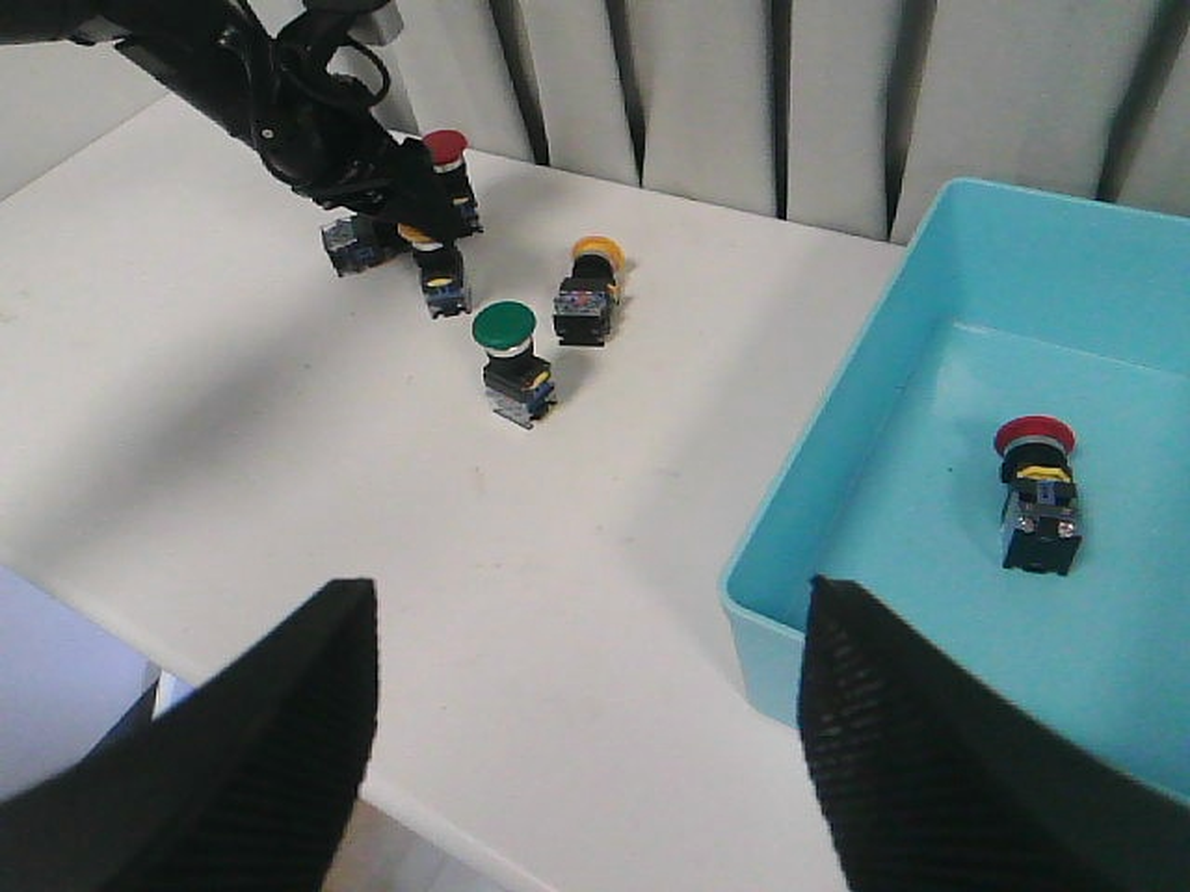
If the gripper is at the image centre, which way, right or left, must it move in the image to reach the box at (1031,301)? Right.
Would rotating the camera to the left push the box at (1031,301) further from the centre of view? Yes.
